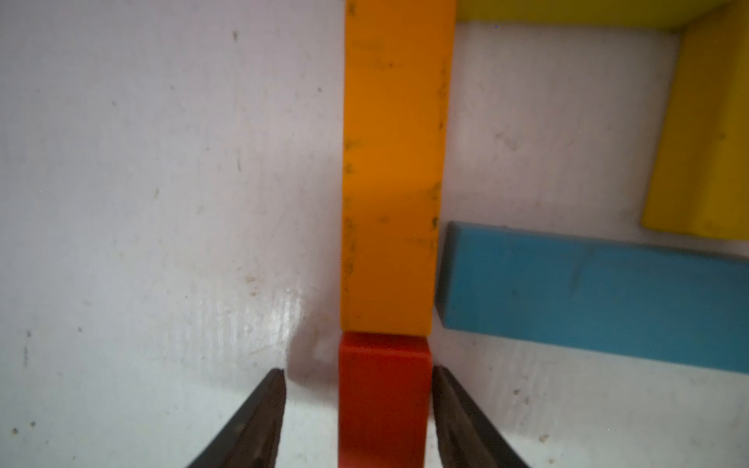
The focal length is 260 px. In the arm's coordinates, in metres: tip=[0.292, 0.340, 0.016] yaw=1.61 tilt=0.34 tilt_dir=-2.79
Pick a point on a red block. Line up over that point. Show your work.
Red block: pixel (383, 400)
Spot straight below the gripper: (367, 383)
Error right in the picture ≈ 0.006 m
Error up in the picture ≈ 0.002 m
Picture right, in the arm's axes = (cos(yaw), sin(yaw)) = (cos(1.61), sin(1.61)) = (-0.039, 0.999)
Picture up, in the arm's axes = (-sin(yaw), cos(yaw)) = (-0.999, -0.039)
Move = error right × picture right + error up × picture up = 0.006 × (-0.039, 0.999) + 0.002 × (-0.999, -0.039) = (-0.002, 0.006) m
New position = tip + move = (0.292, 0.340) + (-0.002, 0.006) = (0.290, 0.346) m
Length of the move = √((-0.002)² + 0.006²) = 0.006 m
Lined up already (within 0.02 m)? 0.006 < 0.02, so yes
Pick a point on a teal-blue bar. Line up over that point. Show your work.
Teal-blue bar: pixel (588, 291)
Spot straight below the gripper: (367, 383)
Error right in the picture ≈ 0.064 m
Error up in the picture ≈ 0.038 m
Picture right, in the arm's axes = (cos(yaw), sin(yaw)) = (cos(1.61), sin(1.61)) = (-0.039, 0.999)
Picture up, in the arm's axes = (-sin(yaw), cos(yaw)) = (-0.999, -0.039)
Move = error right × picture right + error up × picture up = 0.064 × (-0.039, 0.999) + 0.038 × (-0.999, -0.039) = (-0.040, 0.062) m
New position = tip + move = (0.292, 0.340) + (-0.040, 0.062) = (0.252, 0.402) m
Length of the move = √((-0.040)² + 0.062²) = 0.074 m
Lined up already (within 0.02 m)? 0.074 ≥ 0.02, so no
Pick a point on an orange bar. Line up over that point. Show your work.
Orange bar: pixel (391, 162)
Spot straight below the gripper: (367, 383)
Error right in the picture ≈ 0.007 m
Error up in the picture ≈ 0.071 m
Picture right, in the arm's axes = (cos(yaw), sin(yaw)) = (cos(1.61), sin(1.61)) = (-0.039, 0.999)
Picture up, in the arm's axes = (-sin(yaw), cos(yaw)) = (-0.999, -0.039)
Move = error right × picture right + error up × picture up = 0.007 × (-0.039, 0.999) + 0.071 × (-0.999, -0.039) = (-0.071, 0.004) m
New position = tip + move = (0.292, 0.340) + (-0.071, 0.004) = (0.221, 0.344) m
Length of the move = √((-0.071)² + 0.004²) = 0.071 m
Lined up already (within 0.02 m)? 0.071 ≥ 0.02, so no
